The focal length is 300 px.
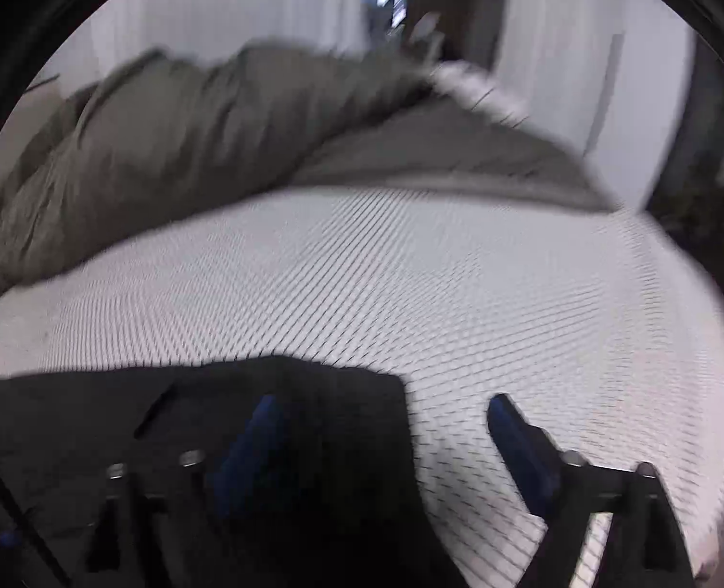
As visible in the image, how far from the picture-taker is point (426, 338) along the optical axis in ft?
0.792

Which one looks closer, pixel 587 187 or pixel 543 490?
pixel 543 490

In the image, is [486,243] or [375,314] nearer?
[375,314]

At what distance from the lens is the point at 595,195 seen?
1.236 ft

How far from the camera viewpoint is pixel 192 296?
11.24 inches

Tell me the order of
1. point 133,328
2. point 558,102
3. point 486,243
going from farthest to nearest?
point 558,102
point 486,243
point 133,328

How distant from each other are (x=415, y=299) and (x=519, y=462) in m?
0.207

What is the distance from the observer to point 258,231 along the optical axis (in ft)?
1.202

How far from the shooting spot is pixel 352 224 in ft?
1.209

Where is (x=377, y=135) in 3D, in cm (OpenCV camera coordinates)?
(2.2, -24.9, 41.7)

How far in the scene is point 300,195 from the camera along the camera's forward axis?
416 mm

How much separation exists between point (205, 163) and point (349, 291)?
0.267 metres

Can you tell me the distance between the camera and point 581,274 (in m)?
0.288

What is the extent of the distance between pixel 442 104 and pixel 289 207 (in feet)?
1.294

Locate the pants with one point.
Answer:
(200,469)

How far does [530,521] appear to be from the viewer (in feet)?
0.415

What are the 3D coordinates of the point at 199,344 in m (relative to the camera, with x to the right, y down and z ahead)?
(-0.150, 0.044, 0.240)

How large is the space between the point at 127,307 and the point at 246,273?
169mm
